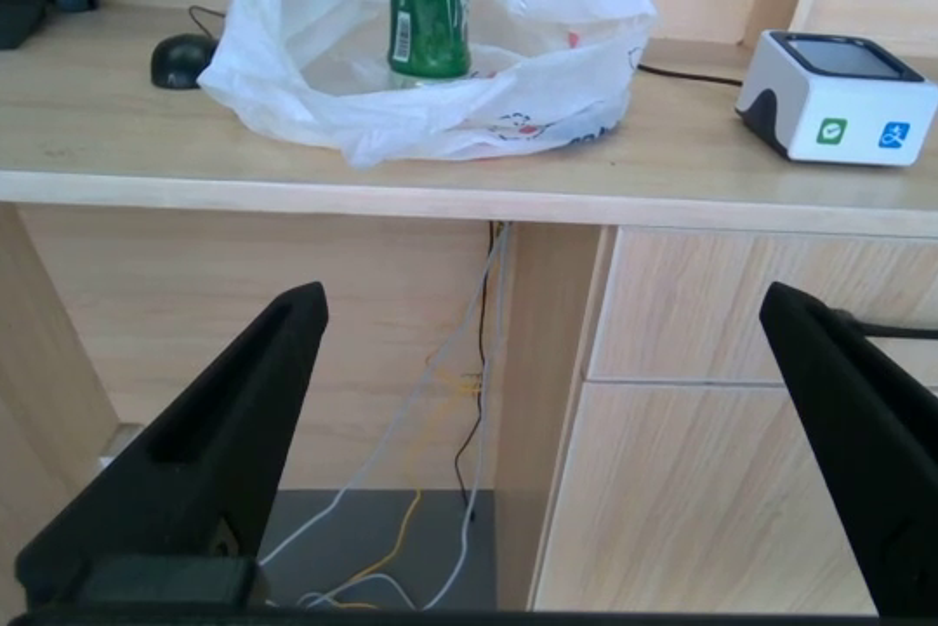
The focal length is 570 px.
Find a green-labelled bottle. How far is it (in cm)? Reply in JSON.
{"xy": [428, 53], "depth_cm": 42.6}
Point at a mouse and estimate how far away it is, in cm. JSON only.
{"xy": [184, 51], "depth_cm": 43.9}
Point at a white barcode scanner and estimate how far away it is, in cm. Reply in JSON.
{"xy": [841, 106], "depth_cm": 34.8}
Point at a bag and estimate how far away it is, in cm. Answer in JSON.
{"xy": [567, 98], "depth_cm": 35.8}
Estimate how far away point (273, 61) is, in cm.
29.8
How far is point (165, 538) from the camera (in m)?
0.067
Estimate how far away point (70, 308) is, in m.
0.914
